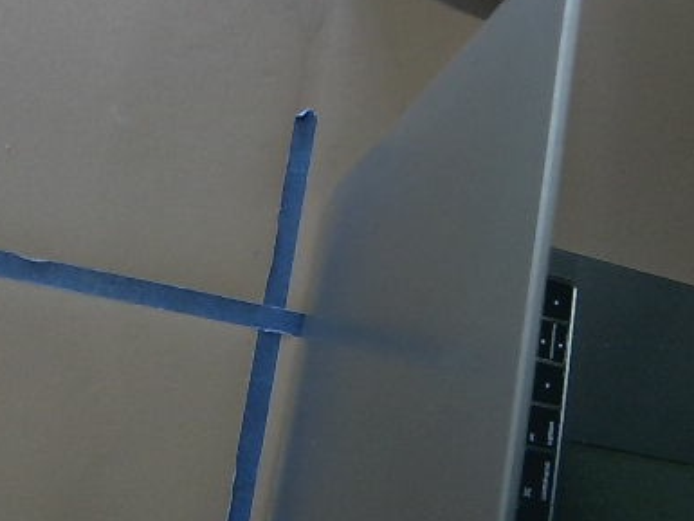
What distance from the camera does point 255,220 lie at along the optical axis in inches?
13.36

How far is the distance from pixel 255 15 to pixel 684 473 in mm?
281

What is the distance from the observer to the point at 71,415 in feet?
1.00

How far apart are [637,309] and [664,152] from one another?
0.08m

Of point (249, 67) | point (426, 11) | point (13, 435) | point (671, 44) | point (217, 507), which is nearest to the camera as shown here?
point (13, 435)

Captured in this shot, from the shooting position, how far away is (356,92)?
363 millimetres

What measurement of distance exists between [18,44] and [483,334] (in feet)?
0.77

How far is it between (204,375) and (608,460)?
0.18m

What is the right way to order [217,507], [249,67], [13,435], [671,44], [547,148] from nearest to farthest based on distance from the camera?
[547,148] < [13,435] < [217,507] < [249,67] < [671,44]

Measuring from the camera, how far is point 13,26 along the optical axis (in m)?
0.32

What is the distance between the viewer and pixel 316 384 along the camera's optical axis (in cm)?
29.8

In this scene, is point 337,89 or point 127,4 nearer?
point 127,4

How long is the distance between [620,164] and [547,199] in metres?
0.28

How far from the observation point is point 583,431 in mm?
372

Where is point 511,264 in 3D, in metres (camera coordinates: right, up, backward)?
(0.031, -0.001, -0.160)

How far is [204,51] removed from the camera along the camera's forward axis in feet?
1.12

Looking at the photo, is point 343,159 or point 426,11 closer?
point 343,159

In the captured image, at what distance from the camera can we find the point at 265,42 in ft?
1.15

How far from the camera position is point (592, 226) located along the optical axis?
39.7cm

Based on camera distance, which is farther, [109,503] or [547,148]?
[109,503]

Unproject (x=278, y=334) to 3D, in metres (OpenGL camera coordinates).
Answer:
(-0.027, -0.030, -0.335)

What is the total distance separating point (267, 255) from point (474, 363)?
0.18 metres

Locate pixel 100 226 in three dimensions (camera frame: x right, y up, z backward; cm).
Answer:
(-9.4, 1.3, -31.7)
